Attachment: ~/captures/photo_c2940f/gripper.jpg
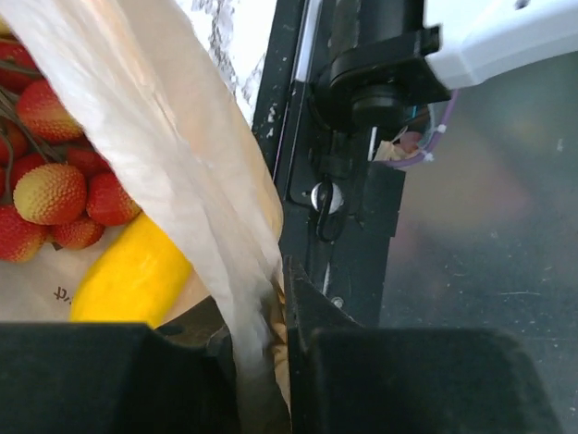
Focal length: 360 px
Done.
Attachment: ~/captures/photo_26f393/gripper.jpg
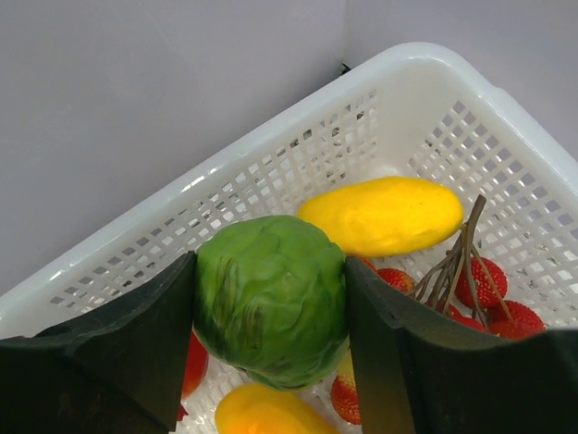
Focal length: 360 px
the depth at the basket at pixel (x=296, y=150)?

Approximately 24.3 centimeters.

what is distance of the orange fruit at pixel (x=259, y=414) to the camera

Approximately 22.7 centimeters.

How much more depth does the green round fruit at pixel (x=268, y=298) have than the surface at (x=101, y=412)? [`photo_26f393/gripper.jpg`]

Approximately 4.6 centimeters.

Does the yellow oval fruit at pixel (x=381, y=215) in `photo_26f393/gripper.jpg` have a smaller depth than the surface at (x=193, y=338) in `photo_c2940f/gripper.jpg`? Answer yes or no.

No.

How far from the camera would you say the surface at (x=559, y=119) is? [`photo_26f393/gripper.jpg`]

Approximately 22.1 centimeters.

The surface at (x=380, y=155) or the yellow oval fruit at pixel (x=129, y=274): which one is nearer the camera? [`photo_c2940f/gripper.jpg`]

The yellow oval fruit at pixel (x=129, y=274).

